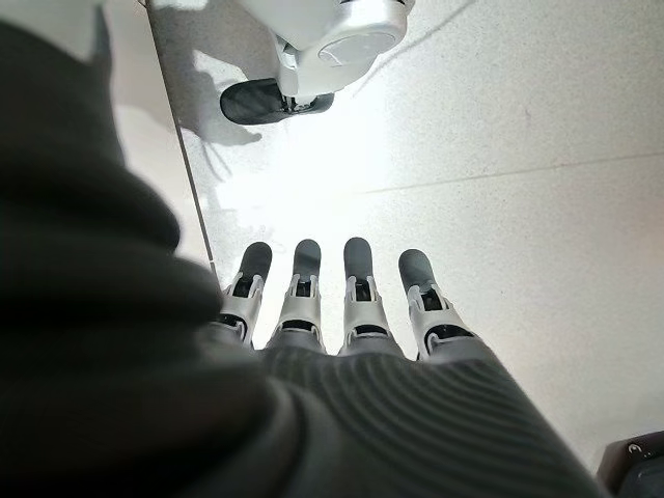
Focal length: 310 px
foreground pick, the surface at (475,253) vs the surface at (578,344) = the surface at (475,253)
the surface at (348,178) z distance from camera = 53.2 centimeters
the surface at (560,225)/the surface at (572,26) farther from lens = the surface at (560,225)
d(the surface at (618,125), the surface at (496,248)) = 29.2 centimeters
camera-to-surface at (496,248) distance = 59.5 centimeters
